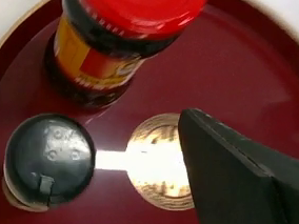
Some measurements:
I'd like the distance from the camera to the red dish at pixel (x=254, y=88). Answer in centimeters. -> I'd estimate 35.8 cm.
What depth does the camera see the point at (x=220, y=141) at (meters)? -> I'd estimate 0.115 m.
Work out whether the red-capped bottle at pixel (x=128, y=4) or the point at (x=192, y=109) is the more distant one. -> The red-capped bottle at pixel (x=128, y=4) is the farther one.
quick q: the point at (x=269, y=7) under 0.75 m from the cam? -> yes
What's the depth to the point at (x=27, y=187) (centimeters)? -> The depth is 17.3 cm.
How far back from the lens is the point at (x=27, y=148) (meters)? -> Approximately 0.176 m.
